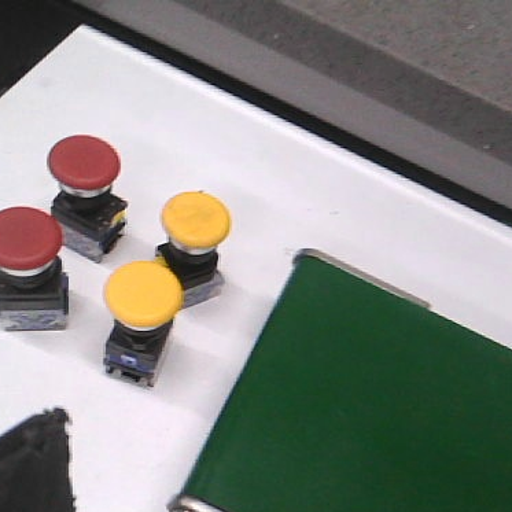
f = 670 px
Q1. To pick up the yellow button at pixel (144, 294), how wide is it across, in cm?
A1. 3.7 cm

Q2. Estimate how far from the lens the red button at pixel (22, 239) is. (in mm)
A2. Its depth is about 334 mm.

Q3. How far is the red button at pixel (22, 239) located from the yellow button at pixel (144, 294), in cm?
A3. I'd say 6.6 cm.

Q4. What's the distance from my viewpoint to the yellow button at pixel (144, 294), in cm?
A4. It's about 33.3 cm away.

